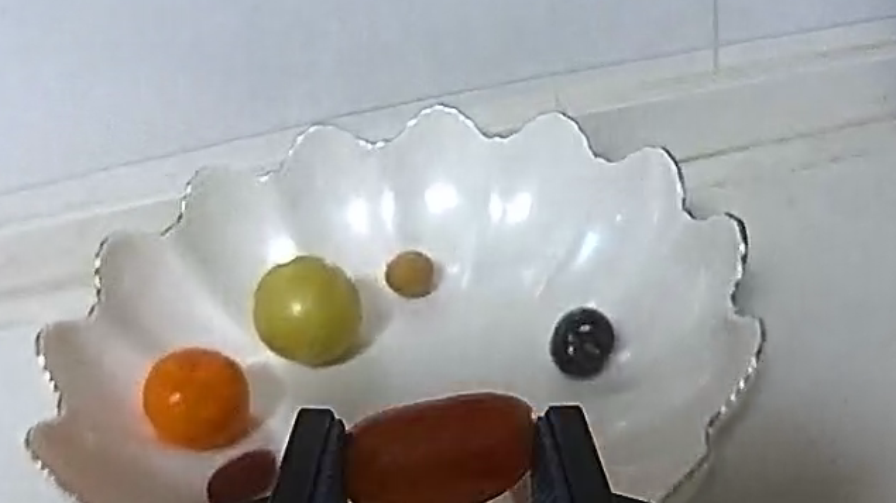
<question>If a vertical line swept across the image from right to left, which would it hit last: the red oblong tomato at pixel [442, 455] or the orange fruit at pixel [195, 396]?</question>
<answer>The orange fruit</answer>
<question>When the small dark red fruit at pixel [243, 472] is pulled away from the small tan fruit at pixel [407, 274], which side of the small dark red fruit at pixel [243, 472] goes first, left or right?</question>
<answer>Left</answer>
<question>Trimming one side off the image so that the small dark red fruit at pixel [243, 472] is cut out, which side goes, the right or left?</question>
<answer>Left</answer>
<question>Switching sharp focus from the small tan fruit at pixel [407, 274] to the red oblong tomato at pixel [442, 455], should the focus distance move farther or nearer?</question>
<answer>Nearer</answer>
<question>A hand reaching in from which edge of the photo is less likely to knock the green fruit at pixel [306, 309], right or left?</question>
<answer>Right</answer>
